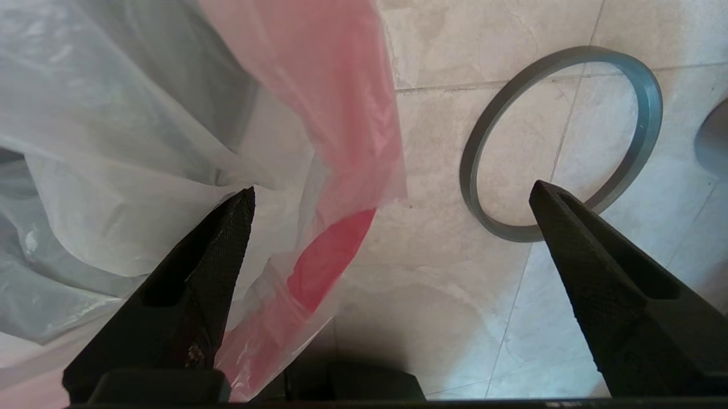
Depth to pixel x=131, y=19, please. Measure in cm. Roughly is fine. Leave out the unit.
25

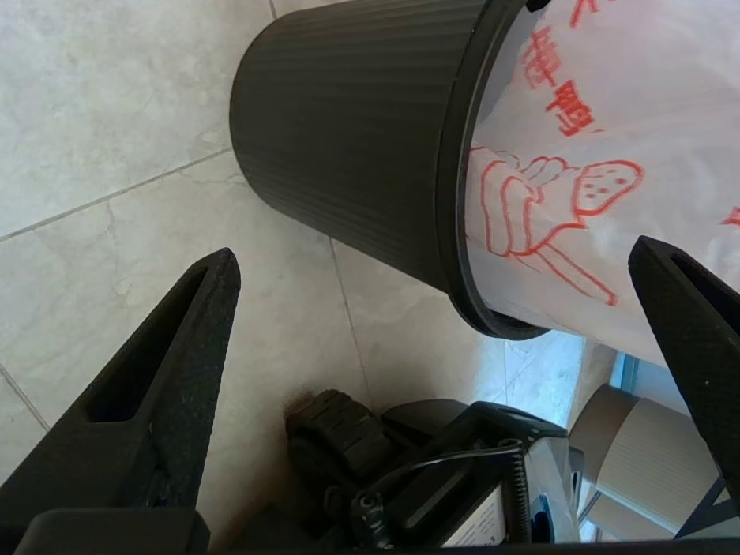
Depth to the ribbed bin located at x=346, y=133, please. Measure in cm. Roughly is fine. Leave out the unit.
31

